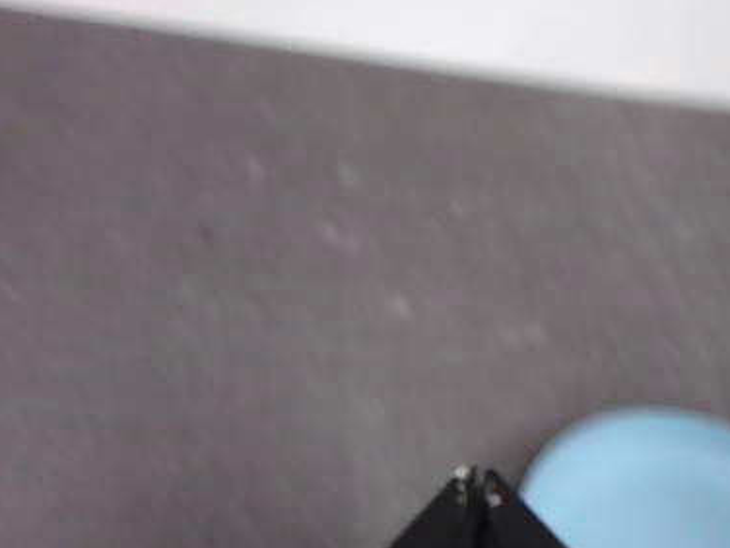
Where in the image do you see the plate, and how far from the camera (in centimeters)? x=717, y=545, 42.9 cm
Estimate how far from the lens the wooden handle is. Not in this picture
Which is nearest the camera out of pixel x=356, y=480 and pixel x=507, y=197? Pixel x=356, y=480
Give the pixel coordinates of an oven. No oven in view
